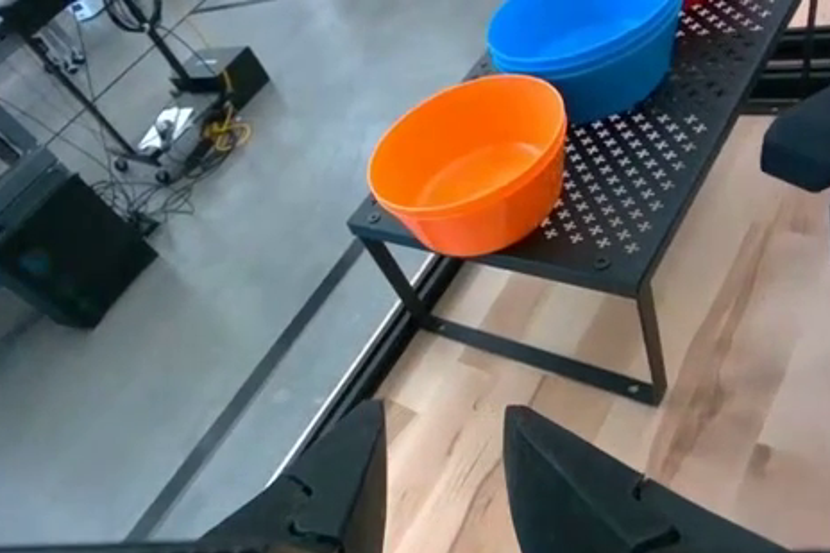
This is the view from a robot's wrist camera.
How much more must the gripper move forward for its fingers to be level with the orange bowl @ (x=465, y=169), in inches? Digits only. 12.0
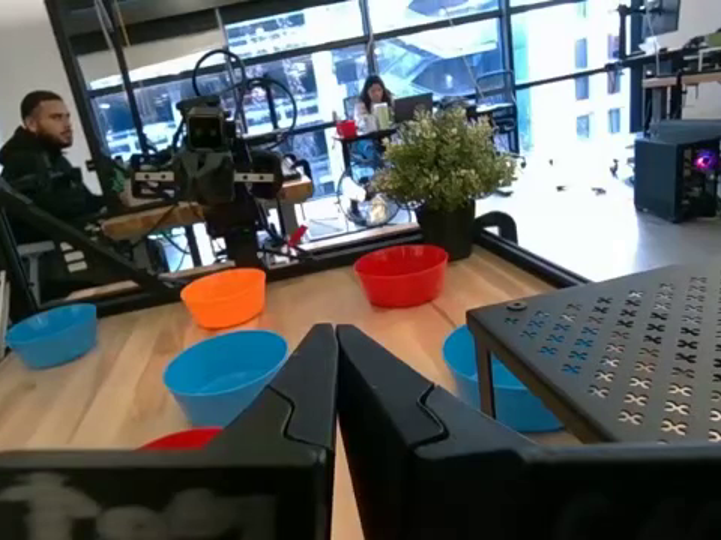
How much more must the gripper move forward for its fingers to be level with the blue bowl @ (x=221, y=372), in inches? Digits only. 13.2
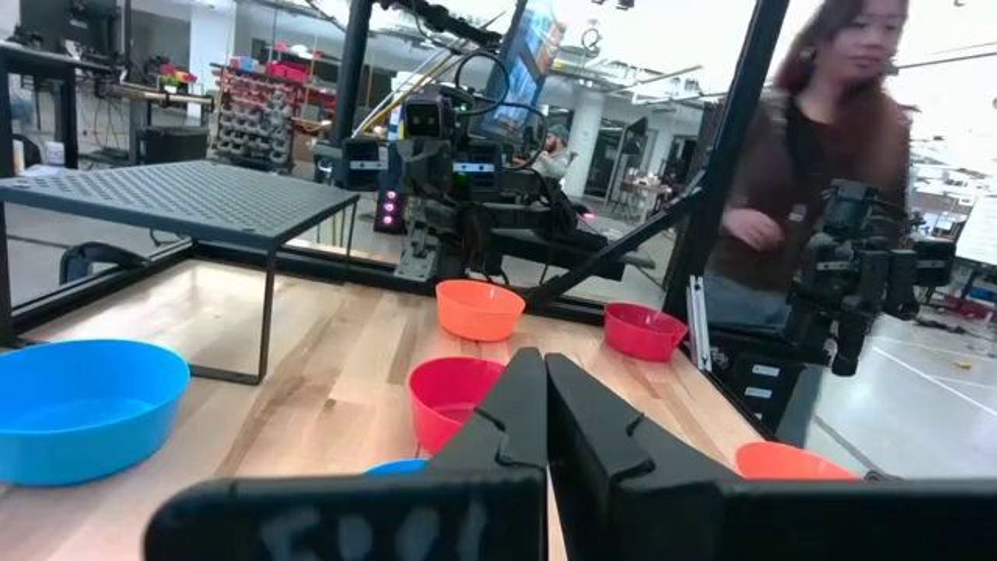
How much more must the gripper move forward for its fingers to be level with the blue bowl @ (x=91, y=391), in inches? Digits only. 8.2
